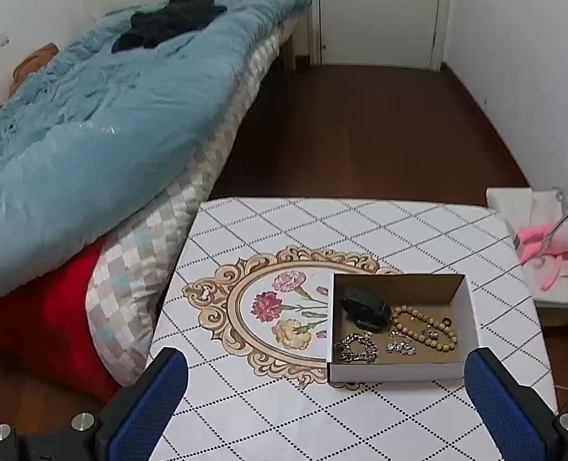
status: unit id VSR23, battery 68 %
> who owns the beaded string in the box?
I can't tell who owns it from a photo.
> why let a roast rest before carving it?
Resting lets the juices redistribute so less runs out when you cut it.
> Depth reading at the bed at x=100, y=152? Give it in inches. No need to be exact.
The bed at x=100, y=152 sits about 20 inches away.
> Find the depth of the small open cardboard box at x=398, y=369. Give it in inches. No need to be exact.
It's roughly 13 inches from the lens.
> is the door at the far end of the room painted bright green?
No, the door at the far end is white.
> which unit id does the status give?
The unit id is VSR23.
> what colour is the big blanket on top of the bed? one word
Blue
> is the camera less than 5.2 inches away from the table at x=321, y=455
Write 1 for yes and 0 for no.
0
